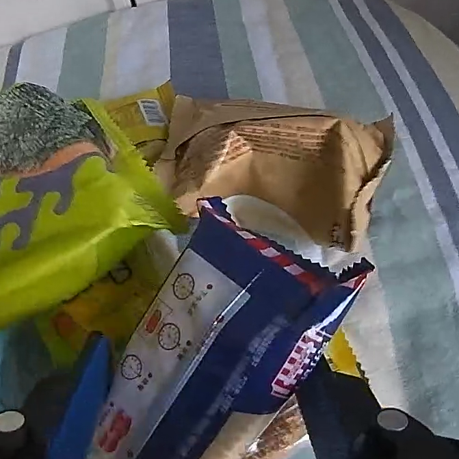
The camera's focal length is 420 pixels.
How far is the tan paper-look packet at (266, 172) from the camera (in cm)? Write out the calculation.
True span ≈ 8.7 cm
Opposite edges: (157, 159), (377, 186)
Span in pixels = √((377 − 157)² + (186 − 159)²) = 222 px
Depth = focal length × true span ÷ span in pixels = 420 × 8.7 ÷ 222 = 16.5 cm
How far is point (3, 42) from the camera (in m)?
0.275
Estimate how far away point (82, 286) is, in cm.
11.7
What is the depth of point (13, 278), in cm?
10.4
